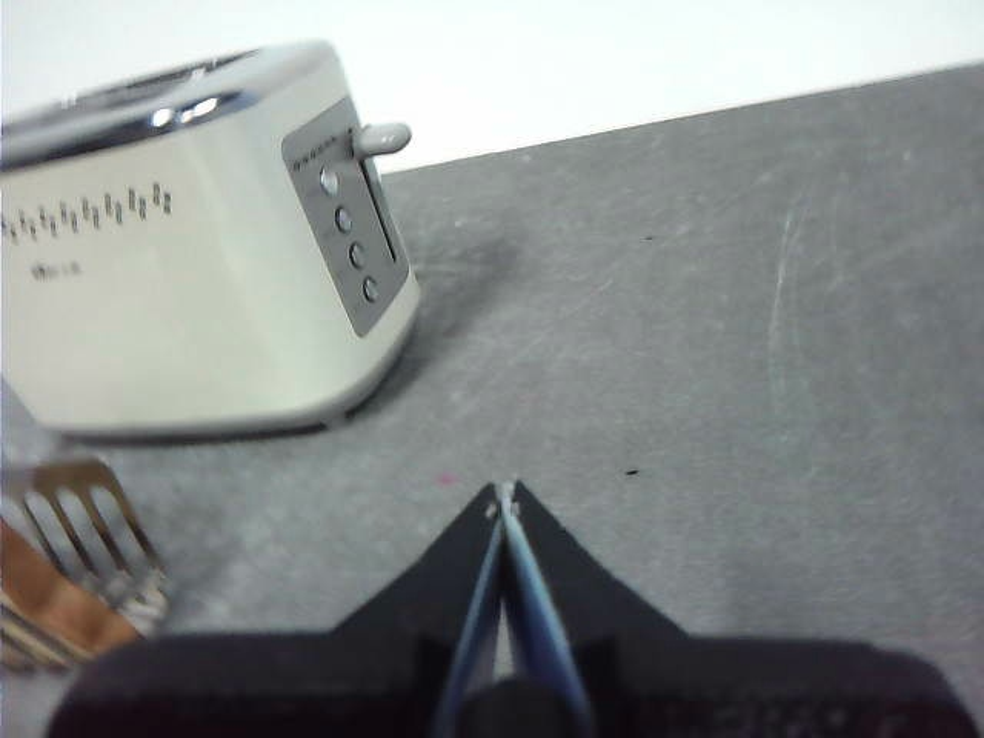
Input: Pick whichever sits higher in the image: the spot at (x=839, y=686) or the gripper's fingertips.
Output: the gripper's fingertips
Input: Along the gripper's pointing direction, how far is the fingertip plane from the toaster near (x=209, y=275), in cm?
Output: 21.9
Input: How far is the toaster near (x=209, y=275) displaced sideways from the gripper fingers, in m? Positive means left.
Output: +0.140
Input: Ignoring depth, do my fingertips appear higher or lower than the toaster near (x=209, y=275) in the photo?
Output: lower
